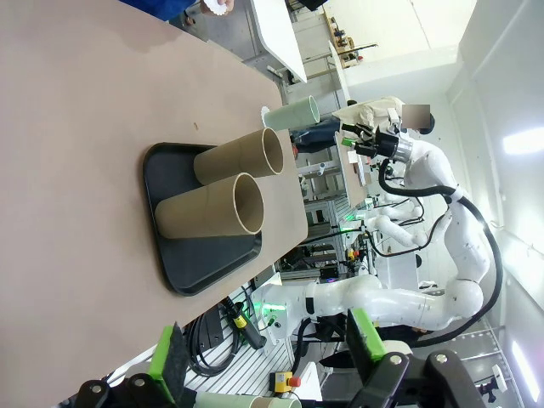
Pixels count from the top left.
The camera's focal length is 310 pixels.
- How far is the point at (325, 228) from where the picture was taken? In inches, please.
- 107.1 inches.
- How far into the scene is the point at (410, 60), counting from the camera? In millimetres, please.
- 3150 millimetres.
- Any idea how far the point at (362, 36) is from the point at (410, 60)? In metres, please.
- 0.657 metres.
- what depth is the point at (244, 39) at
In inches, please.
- 97.7 inches.
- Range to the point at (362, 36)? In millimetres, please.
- 3290 millimetres.
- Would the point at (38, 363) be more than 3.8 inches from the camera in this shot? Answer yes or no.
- Yes.
